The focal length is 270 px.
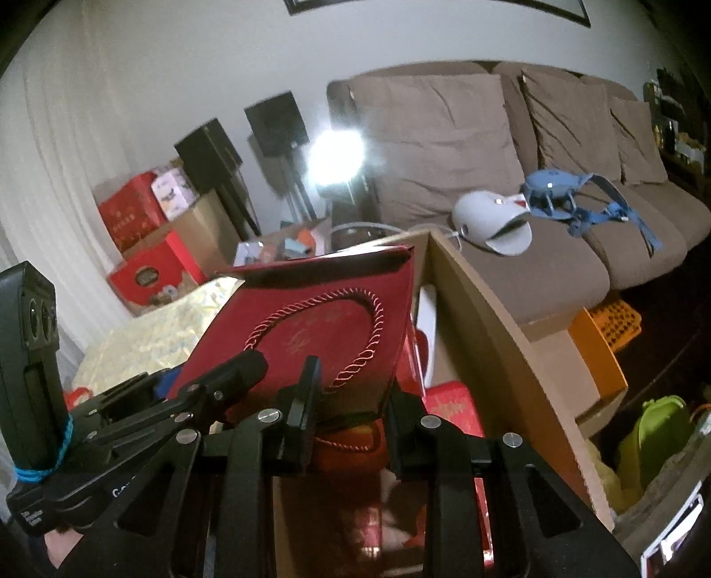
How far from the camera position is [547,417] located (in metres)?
0.138

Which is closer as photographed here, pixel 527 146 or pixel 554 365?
pixel 554 365

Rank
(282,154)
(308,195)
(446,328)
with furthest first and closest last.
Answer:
1. (308,195)
2. (282,154)
3. (446,328)

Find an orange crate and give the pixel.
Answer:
(609, 320)

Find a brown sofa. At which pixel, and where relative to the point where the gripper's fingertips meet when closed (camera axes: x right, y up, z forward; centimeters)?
(489,147), offset (45.7, 51.3, 58.5)

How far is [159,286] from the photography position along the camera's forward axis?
29.98 inches

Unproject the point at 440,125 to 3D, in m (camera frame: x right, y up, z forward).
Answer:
(0.287, 0.525, 0.706)

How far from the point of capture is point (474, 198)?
2.058 ft

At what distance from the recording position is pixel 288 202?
1149 mm

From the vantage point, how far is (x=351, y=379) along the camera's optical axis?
0.389 feet

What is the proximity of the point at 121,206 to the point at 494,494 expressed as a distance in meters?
1.095

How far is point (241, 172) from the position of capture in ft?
3.407

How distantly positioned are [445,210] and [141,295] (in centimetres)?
104.5

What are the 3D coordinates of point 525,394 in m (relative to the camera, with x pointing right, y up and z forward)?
(0.138, -0.079, 0.171)

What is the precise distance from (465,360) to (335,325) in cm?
21.1

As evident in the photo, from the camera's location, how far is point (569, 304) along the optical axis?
0.480 meters

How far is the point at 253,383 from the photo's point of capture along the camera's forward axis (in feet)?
0.443

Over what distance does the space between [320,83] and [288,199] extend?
53.0cm

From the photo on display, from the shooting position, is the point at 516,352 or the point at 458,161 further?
the point at 458,161
